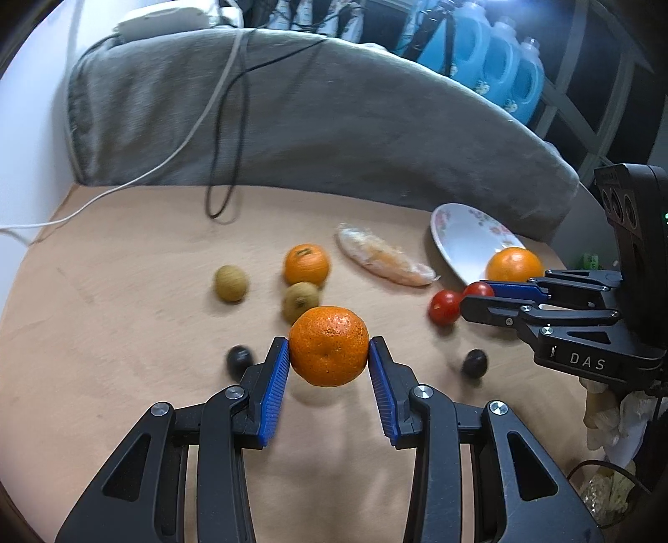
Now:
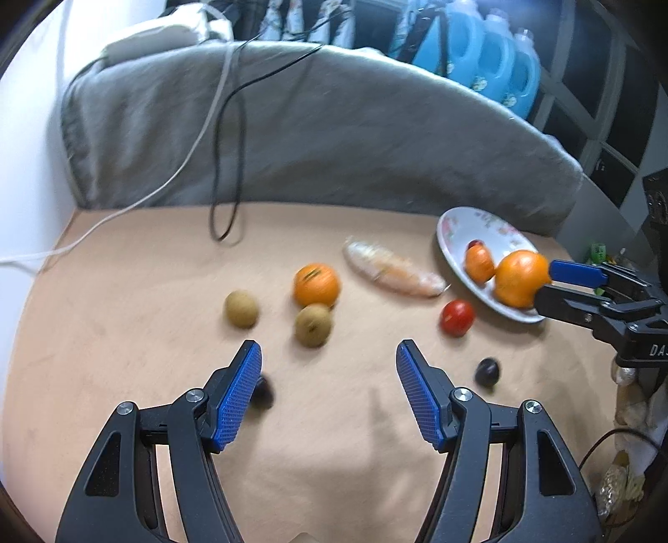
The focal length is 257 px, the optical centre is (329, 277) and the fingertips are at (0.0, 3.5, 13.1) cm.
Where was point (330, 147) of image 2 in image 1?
[329, 135]
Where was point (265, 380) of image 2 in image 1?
[250, 356]
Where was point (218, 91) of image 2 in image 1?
[224, 73]
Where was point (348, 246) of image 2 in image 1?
[340, 231]
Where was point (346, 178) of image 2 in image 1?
[343, 166]
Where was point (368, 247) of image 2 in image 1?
[360, 233]
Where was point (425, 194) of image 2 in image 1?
[420, 188]
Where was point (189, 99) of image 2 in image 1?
[195, 79]
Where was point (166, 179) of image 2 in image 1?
[165, 158]
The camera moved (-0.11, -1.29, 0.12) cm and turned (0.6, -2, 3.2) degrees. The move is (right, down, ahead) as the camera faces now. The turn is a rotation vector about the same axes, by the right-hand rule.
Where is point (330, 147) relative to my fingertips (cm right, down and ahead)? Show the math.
Match in image 1: (329, 135)
Lens distortion: too large to triangulate
Depth ≈ 24.9 cm
Right of the camera ≈ 0.1 cm
Down from the camera ≈ -13.9 cm
From the fingertips = (right, down, depth) - fingertips = (0.1, -13.9, 24.9) - (0.0, 3.5, 13.1) = (0.1, -17.4, 11.8) cm
Is that point where the fingertips would close? no
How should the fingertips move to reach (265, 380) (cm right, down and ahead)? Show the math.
Match in image 1: (250, 356)
Lens distortion: too large to triangulate
Depth ≈ 14.3 cm
Right of the camera ≈ -3.9 cm
Down from the camera ≈ 6.2 cm
From the fingertips = (right, down, depth) - fingertips = (-3.9, 6.2, 14.3) - (0.0, 3.5, 13.1) = (-3.9, 2.7, 1.2) cm
Is that point where the fingertips would close? no
